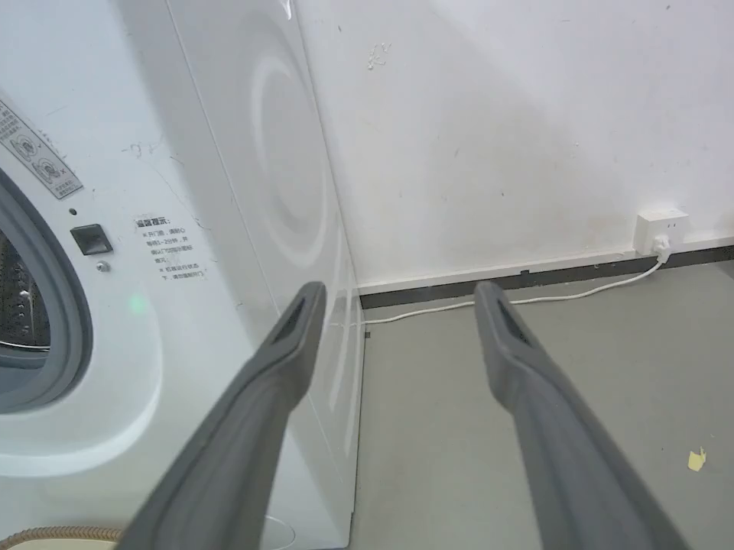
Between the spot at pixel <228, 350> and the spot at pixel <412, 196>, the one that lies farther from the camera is the spot at pixel <412, 196>.
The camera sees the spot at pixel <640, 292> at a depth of 78.9cm.
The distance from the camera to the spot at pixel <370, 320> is 90.0cm.
